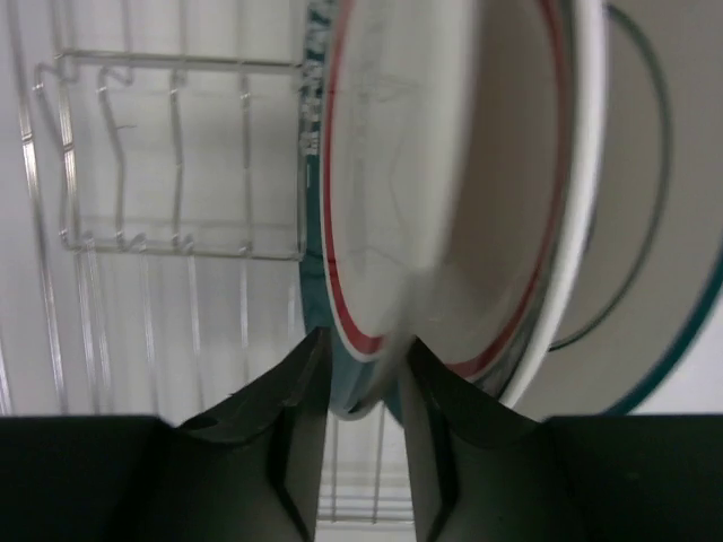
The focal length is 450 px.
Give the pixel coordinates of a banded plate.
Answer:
(452,192)

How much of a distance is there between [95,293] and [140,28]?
169mm

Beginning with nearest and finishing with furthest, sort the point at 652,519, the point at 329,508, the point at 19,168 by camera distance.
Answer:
1. the point at 652,519
2. the point at 19,168
3. the point at 329,508

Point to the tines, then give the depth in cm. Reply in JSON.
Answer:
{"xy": [175, 158], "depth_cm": 27.6}

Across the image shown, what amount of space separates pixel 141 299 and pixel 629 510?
319mm

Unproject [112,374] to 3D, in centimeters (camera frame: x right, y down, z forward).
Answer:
(-18.2, 6.9, 31.2)

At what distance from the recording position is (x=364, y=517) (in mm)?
346

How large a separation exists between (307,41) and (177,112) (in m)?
0.090

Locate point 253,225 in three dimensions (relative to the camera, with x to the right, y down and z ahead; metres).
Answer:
(-0.075, -0.033, 0.288)

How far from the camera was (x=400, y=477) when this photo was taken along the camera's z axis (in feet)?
1.107

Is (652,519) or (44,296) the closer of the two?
(652,519)

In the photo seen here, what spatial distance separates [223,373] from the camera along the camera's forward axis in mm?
313

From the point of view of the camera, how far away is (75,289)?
0.296 metres

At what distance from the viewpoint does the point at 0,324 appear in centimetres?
30.1

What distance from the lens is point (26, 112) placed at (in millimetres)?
268

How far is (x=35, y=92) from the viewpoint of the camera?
265mm

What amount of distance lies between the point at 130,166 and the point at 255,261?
97mm

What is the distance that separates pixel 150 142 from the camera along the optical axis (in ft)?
0.898

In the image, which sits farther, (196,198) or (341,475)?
(341,475)
